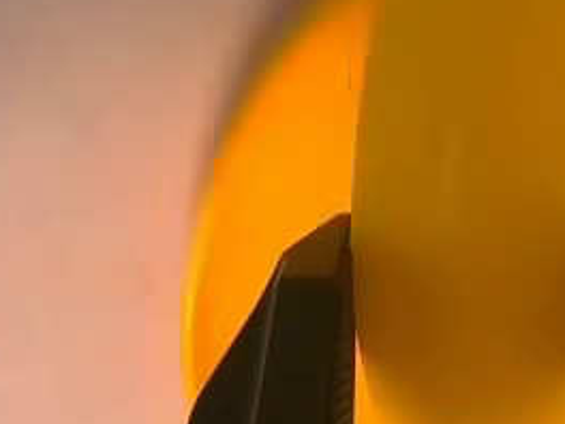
Query: does the surface at (334, 191) sit further than 90 millimetres away from the lens
Write 1 for yes and 0 for no.
Result: 1
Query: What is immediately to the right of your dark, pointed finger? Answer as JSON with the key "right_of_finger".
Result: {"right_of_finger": "a large, smooth, brownish-yellow surface"}
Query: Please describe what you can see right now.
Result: I have a very close, blurry view of something bright orange with a curved edge, against a pale pinkish background. A dark, pointed gripper finger rises from the bottom, and a smooth brownish-yellow surface fills the right side. It's too close up for me to say for sure what the orange and yellow things are.
Query: Tell me the distance from the viewpoint to the point at pixel (510, 86). Tell me briefly.
Result: The camera is 99 millimetres from the point at pixel (510, 86).
Query: Using depth, how far is the point at pixel (510, 86) from the surface at (324, 22)? Tell me briefly.
Result: 79 millimetres
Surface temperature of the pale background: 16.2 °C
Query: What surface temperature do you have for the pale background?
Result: It's 16.2 °C.
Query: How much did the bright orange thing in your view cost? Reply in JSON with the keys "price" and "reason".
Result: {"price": null, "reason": "I can't tell what it cost from a photo."}
